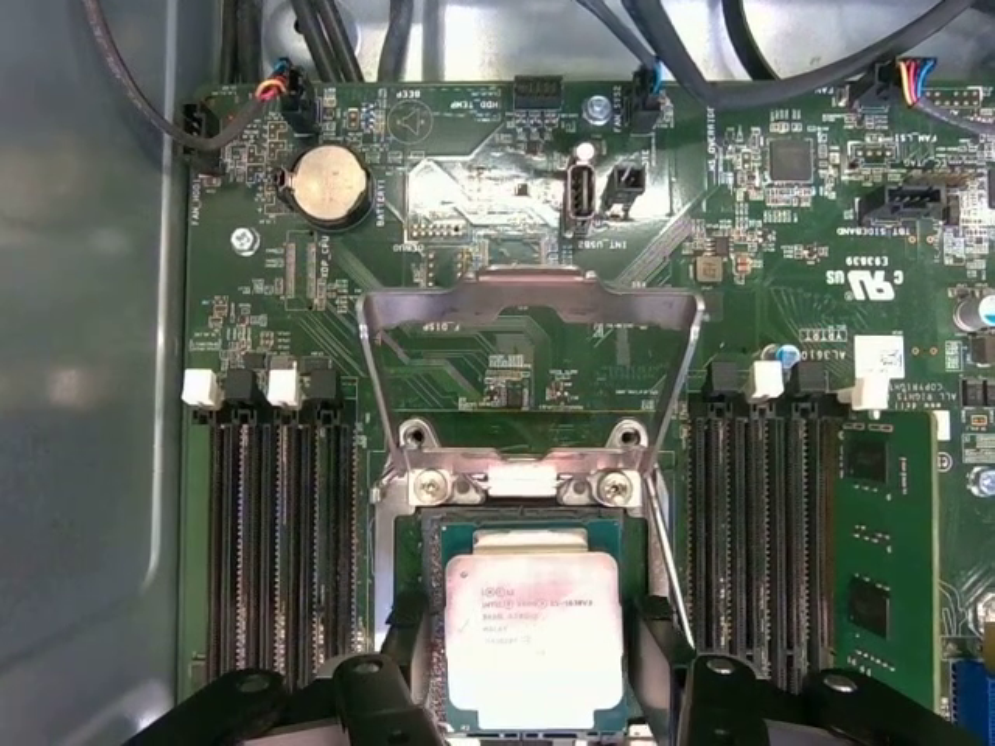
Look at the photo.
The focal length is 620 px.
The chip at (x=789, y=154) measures 0.01 metres across.
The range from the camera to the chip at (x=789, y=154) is 0.16 metres.
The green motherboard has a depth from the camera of 0.16 metres.
